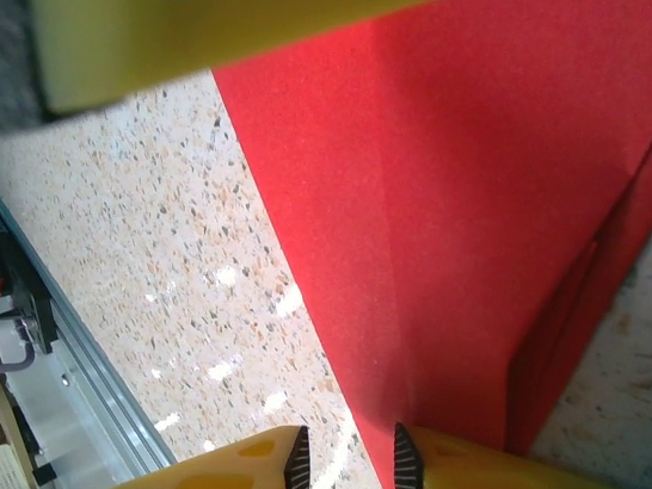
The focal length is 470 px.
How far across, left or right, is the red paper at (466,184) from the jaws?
right 1.6 centimetres

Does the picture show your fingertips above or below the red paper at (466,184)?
below

